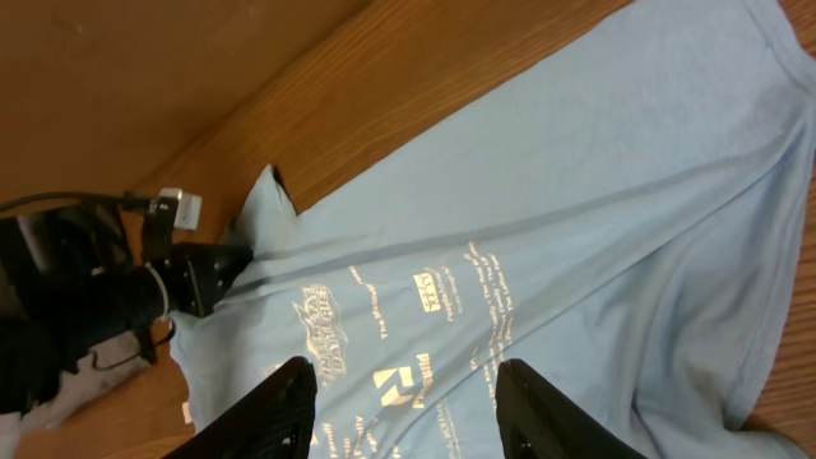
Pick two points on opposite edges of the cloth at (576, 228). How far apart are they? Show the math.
Actual span ≈ 53.4 cm
Endpoints: (242, 228), (801, 228)
Span in the image = 801 - 242 = 559 px
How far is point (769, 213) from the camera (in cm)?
28.3
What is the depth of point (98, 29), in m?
0.366
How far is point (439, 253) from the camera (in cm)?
39.9
